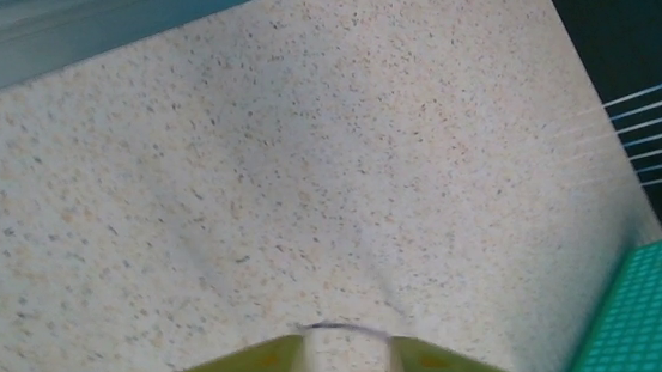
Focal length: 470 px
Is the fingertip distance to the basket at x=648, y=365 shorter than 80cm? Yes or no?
yes
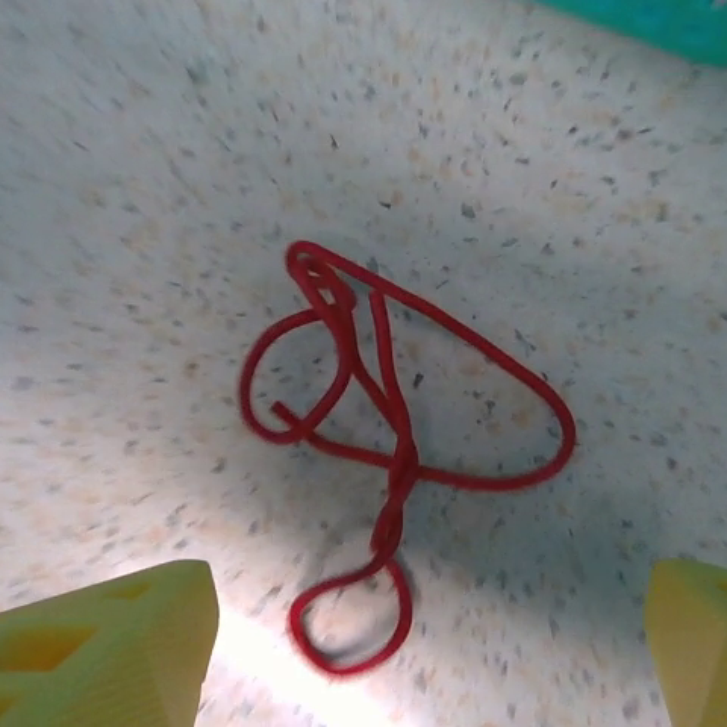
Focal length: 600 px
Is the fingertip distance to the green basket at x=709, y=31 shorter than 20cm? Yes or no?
yes
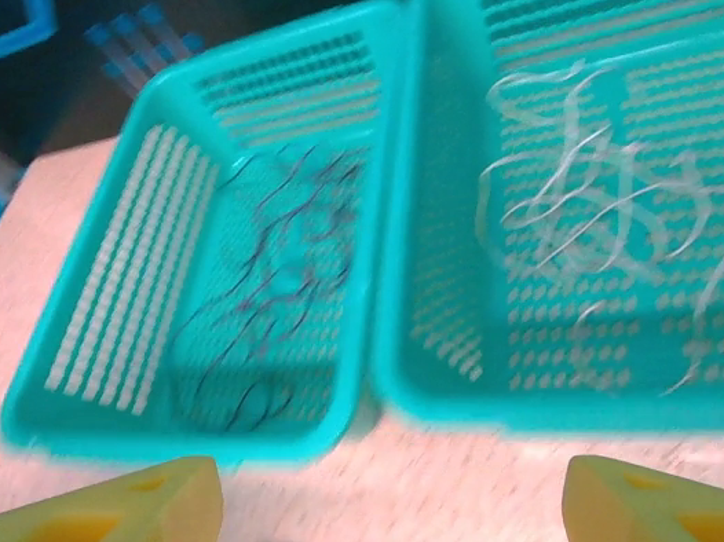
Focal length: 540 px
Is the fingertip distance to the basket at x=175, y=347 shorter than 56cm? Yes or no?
yes
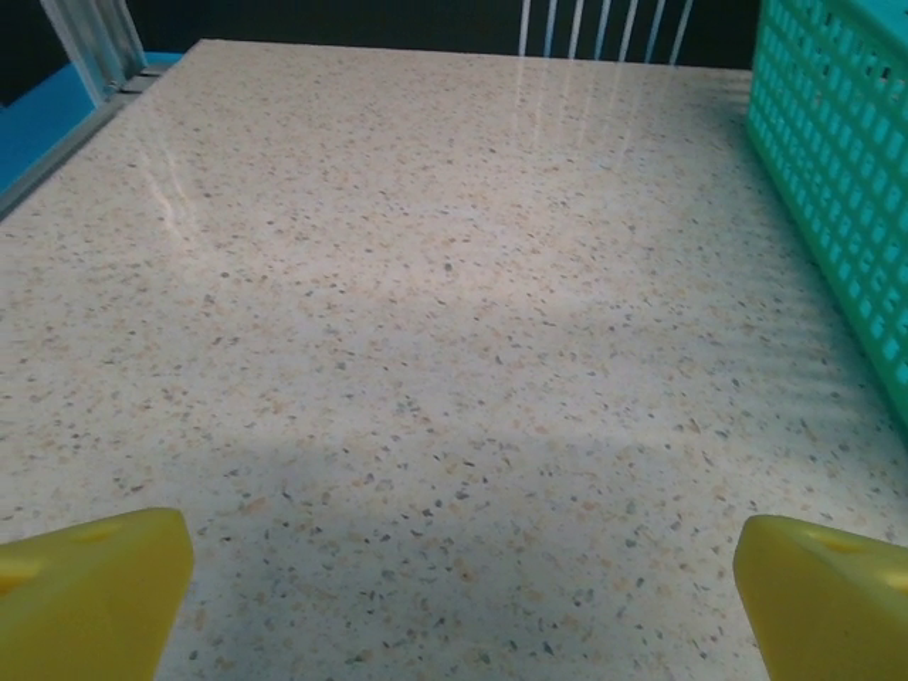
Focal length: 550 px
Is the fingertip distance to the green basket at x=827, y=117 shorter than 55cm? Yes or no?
yes
